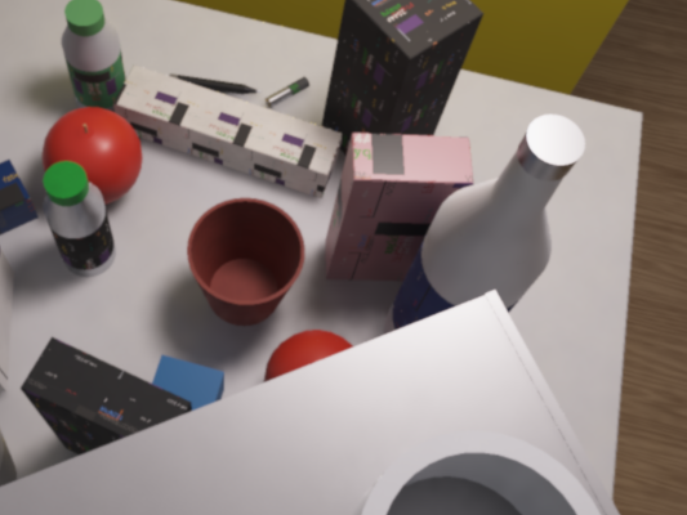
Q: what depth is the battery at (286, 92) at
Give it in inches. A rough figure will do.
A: 31
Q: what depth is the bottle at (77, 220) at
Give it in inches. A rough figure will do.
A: 25
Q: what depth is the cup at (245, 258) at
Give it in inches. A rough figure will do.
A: 29
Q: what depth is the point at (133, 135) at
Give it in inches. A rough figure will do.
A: 28
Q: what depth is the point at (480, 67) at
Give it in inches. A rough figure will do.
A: 47
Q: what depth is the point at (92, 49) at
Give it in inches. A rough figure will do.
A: 27
